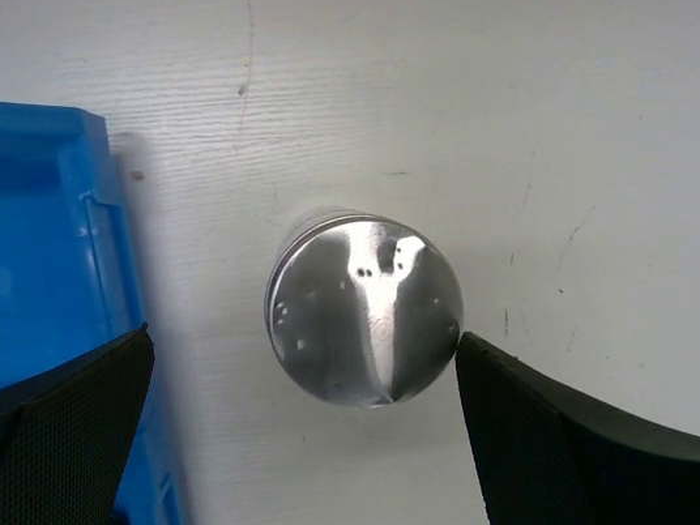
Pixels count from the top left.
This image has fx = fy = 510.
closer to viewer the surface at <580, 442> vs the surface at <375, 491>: the surface at <580, 442>
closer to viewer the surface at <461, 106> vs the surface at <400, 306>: the surface at <400, 306>
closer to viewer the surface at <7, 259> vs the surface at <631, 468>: the surface at <631, 468>
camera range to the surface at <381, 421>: 30.9 cm
